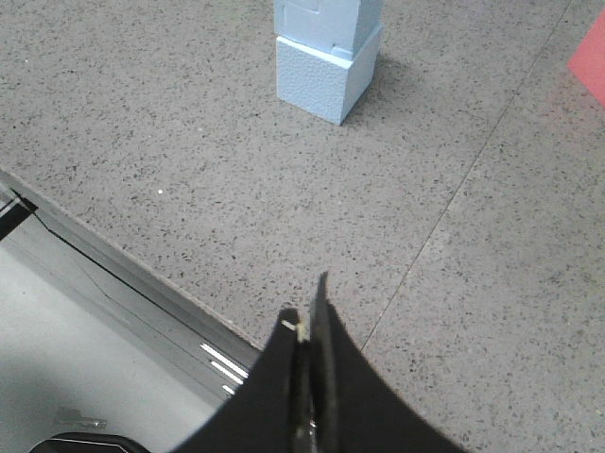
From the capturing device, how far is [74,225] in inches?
13.01

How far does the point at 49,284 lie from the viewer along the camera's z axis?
113.0 cm

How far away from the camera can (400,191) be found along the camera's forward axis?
346 millimetres

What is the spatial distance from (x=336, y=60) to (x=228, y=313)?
0.620ft

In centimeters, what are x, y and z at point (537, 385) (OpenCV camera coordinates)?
(14.1, 10.1, 27.9)

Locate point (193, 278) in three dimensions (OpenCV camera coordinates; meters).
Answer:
(-0.069, 0.041, 0.304)

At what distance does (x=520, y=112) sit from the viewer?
39.1cm

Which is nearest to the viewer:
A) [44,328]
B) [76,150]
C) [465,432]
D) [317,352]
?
[317,352]

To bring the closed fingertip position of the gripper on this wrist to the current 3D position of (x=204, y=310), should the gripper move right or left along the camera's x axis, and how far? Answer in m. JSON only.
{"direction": "left", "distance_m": 0.063}

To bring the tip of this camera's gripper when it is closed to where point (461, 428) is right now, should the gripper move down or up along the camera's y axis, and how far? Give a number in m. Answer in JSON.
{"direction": "down", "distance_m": 0.089}

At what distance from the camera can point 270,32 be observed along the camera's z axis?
1.407 ft

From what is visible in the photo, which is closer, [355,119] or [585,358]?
[585,358]

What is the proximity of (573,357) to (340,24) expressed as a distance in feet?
0.843

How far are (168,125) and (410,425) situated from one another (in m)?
0.338

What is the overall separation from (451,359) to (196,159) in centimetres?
22.4

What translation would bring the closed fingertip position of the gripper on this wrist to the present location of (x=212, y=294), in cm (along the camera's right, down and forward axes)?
(-5.9, 1.9, 18.2)

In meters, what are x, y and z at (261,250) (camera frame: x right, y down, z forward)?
(-0.026, 0.024, 0.316)

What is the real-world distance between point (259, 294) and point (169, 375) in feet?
2.744

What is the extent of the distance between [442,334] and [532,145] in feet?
0.595

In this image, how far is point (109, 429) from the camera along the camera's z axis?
0.983 metres

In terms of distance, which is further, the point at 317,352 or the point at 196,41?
the point at 196,41

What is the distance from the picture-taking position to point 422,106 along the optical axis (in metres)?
0.391

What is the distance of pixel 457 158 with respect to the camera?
36.4 cm

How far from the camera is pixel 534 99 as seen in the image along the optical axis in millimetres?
400

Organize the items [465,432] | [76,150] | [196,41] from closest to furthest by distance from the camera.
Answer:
[465,432] → [76,150] → [196,41]

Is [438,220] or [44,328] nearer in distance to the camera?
[438,220]

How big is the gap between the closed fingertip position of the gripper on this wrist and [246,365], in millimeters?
236
